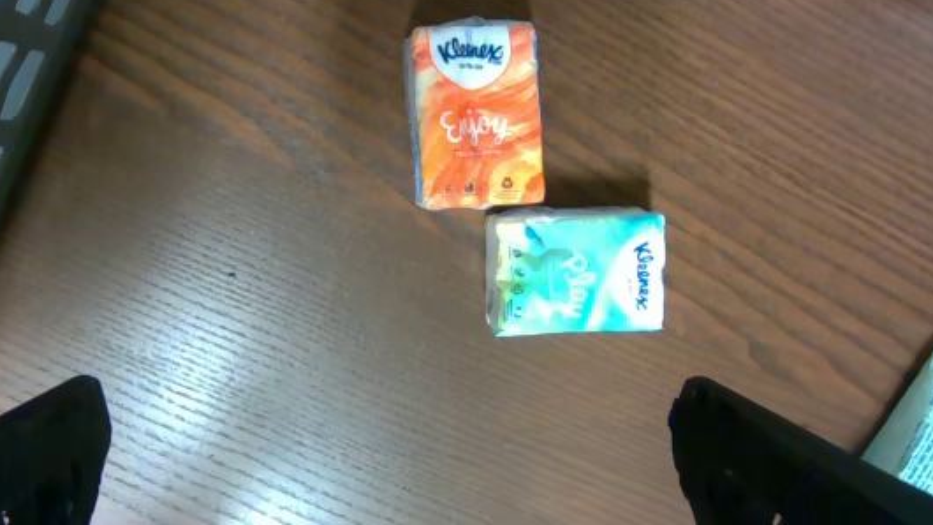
**Question:** Please, the length of the pale green packet located at (574, 259)? Roughly is fine.
**Answer:** Approximately 73 mm.

**Question:** Quick check: width of the orange Kleenex pack located at (472, 57)? Roughly is fine.
**Answer:** Approximately 54 mm.

**Question:** I'd like to know the width of the pale green packet located at (574, 259). Roughly is fine.
**Answer:** Approximately 51 mm.

